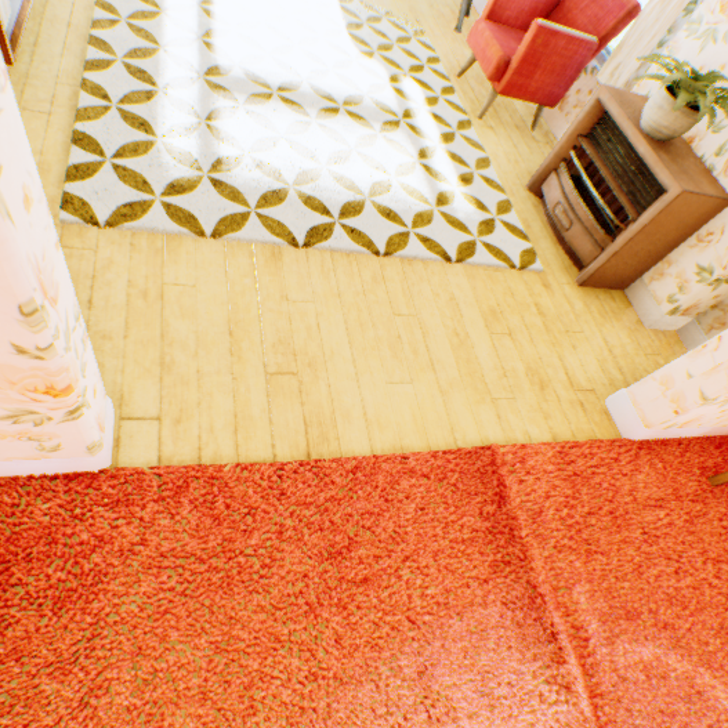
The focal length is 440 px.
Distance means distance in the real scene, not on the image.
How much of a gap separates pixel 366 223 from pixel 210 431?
1904 mm

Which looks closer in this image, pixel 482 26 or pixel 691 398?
pixel 691 398

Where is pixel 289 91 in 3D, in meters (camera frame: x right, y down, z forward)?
(-0.64, -2.25, 3.80)

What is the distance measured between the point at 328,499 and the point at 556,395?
174cm

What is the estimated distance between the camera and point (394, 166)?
371 cm

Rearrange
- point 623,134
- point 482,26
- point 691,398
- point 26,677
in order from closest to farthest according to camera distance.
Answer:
point 26,677 < point 691,398 < point 623,134 < point 482,26

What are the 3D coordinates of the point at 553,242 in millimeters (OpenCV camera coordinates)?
(1592, -1018, 3961)

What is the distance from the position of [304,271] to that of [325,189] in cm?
82

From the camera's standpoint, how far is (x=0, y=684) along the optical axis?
130cm

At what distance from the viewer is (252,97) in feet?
11.7

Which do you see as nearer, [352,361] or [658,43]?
[352,361]

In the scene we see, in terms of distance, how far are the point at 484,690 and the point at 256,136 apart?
3.63 metres

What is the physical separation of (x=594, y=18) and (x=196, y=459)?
5199 mm

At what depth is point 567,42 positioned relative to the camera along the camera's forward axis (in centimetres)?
420

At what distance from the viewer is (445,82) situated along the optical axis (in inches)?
193

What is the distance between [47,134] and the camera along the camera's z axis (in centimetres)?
268

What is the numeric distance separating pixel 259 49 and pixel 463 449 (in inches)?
152

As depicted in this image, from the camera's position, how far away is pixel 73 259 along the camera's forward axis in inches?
89.7

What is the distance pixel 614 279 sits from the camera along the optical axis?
3.75 m

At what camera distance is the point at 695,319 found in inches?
147

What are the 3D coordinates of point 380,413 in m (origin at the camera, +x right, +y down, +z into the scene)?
(0.08, 0.28, 2.42)

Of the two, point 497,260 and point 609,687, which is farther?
point 497,260

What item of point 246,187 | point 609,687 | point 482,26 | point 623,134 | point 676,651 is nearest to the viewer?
point 609,687
